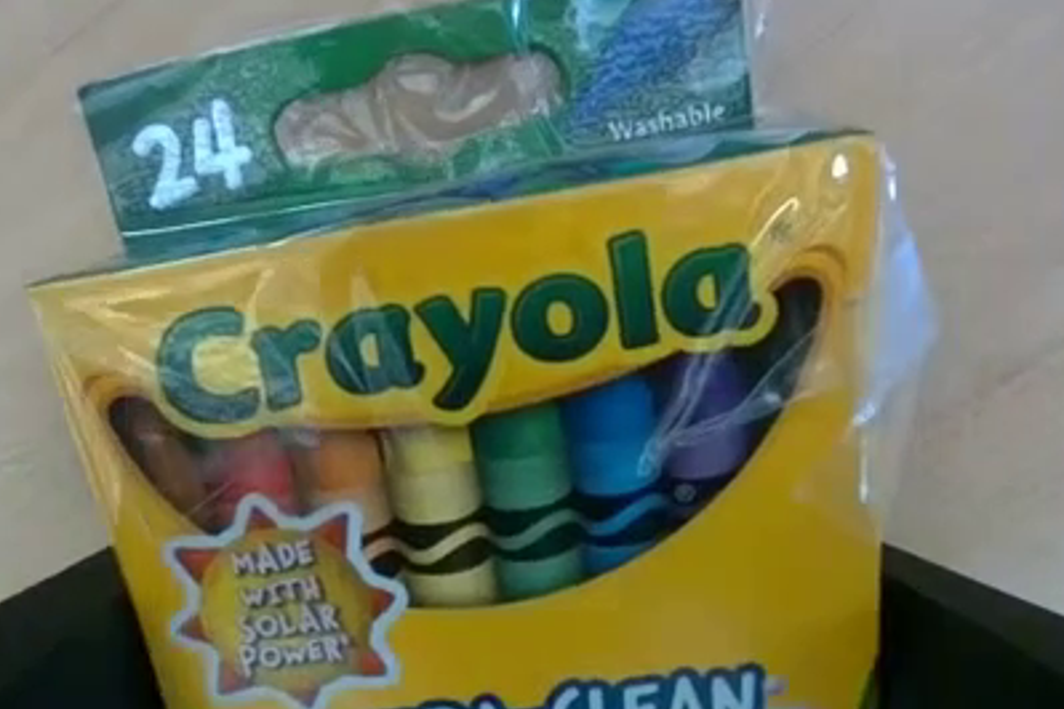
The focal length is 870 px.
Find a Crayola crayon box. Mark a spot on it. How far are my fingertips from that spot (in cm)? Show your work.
Where the fingertips would meet: pixel (493, 568), depth ≈ 11.0 cm
Crayola crayon box: pixel (468, 377), depth ≈ 7.2 cm
Forward = object depth - fingertip depth = 7.2 - 11.0 = -3.8 cm
Right of the fingertips ≈ -0.6 cm
Down from the fingertips ≈ -2.2 cm
Total distance = sqrt(forward^2 + right^2 + down^2) = sqrt((-3.8)^2 + (-0.6)^2 + (-2.2)^2) = 4.4 cm
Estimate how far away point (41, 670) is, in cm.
6.9
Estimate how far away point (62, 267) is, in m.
0.098
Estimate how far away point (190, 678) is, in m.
0.081
